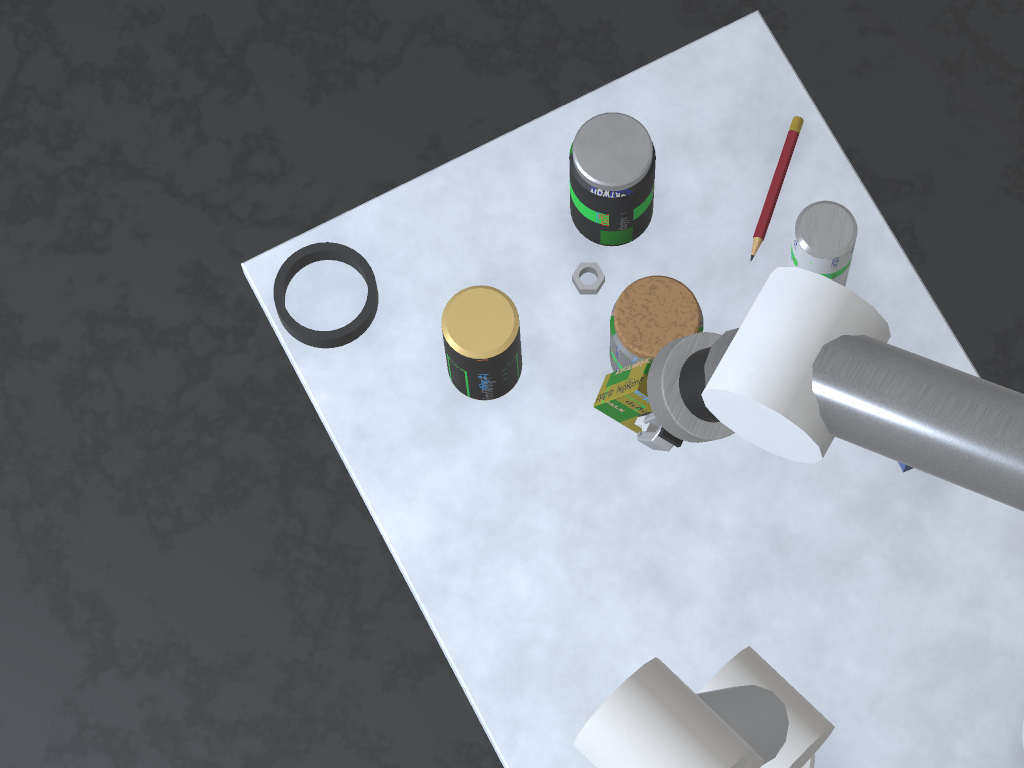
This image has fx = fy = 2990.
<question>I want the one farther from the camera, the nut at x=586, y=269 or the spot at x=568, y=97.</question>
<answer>The spot at x=568, y=97.</answer>
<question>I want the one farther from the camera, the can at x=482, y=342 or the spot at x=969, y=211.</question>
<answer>The spot at x=969, y=211.</answer>
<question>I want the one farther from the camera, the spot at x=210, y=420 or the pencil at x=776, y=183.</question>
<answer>The spot at x=210, y=420.</answer>
